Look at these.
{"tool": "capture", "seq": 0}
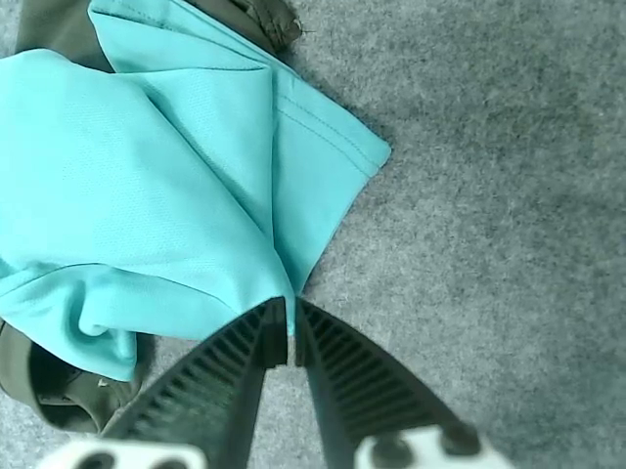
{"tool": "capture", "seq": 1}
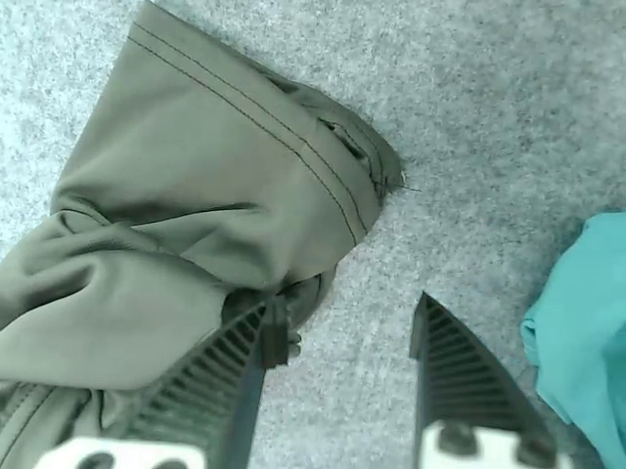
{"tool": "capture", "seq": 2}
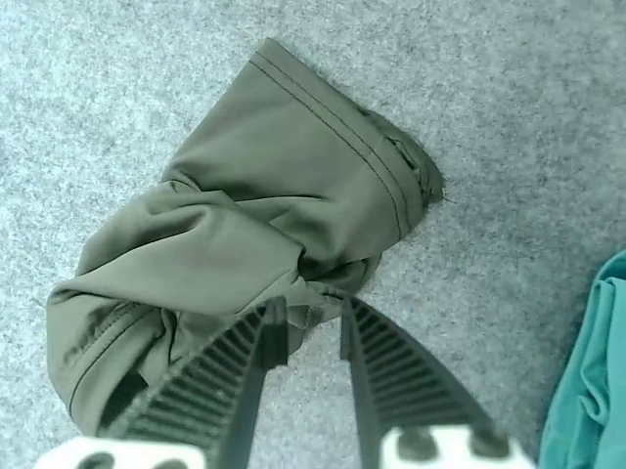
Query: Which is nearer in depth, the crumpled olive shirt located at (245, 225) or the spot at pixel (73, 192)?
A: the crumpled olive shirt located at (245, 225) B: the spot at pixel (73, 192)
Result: A
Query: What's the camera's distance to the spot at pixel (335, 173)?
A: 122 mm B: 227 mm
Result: B
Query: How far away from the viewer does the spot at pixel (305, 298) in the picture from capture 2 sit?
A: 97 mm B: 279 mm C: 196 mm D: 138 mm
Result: C
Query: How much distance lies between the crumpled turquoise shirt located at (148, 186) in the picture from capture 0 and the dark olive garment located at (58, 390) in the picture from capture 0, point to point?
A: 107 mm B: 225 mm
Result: A
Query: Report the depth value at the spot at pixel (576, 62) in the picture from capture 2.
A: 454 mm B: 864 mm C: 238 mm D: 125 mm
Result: C
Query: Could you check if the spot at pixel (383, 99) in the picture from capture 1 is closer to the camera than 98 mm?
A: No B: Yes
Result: A
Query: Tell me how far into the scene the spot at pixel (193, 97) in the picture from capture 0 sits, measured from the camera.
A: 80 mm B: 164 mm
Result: B
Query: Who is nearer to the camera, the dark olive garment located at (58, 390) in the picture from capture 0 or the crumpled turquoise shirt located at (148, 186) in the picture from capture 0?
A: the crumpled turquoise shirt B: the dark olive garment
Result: A
